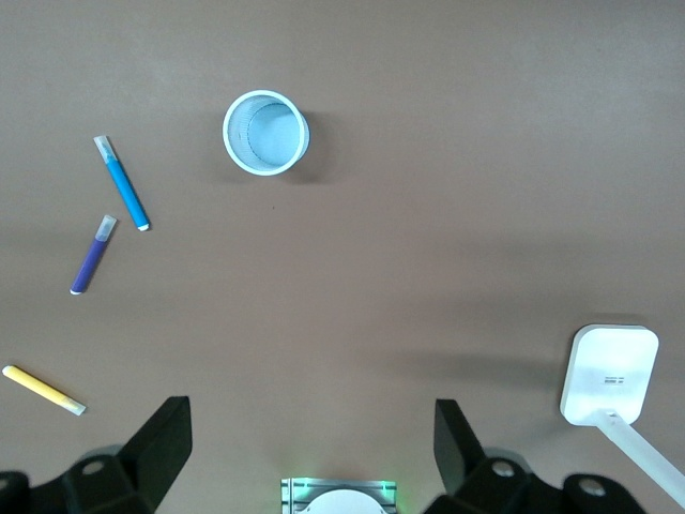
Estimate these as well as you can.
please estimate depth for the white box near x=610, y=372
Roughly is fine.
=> That's 24 in.
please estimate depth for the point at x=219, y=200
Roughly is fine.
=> That's 22 in.
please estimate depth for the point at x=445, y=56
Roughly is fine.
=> That's 20 in.
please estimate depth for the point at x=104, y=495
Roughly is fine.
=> That's 4 in.
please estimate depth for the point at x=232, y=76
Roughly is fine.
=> That's 21 in.
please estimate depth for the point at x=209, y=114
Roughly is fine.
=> That's 21 in.
